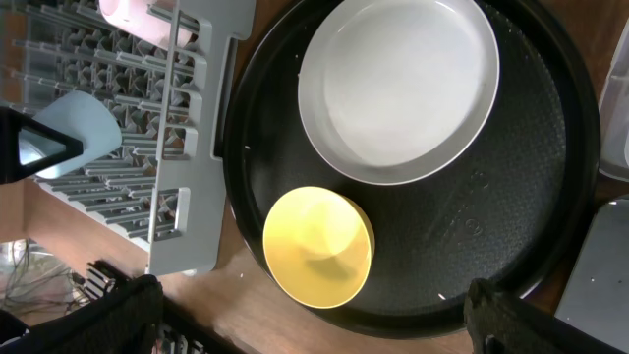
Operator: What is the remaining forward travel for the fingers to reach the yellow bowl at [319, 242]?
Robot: 22 centimeters
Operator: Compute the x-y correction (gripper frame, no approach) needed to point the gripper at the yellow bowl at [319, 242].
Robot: 1 centimeter right / 15 centimeters down
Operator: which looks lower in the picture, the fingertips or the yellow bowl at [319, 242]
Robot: the fingertips
